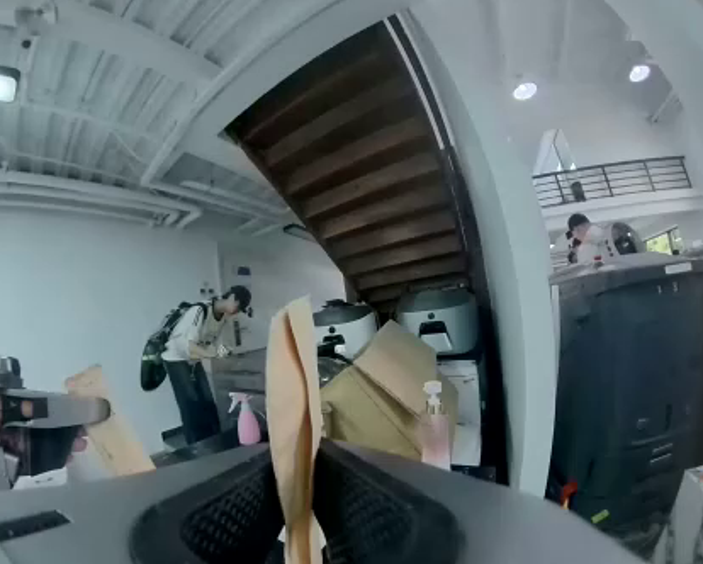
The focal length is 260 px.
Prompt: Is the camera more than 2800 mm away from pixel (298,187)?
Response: Nope

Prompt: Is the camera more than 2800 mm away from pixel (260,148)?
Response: Nope

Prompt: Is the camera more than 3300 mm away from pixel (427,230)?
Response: Nope

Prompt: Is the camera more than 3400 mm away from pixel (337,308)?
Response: Nope

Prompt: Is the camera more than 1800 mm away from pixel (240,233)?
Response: Yep

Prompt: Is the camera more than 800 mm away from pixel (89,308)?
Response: Yep

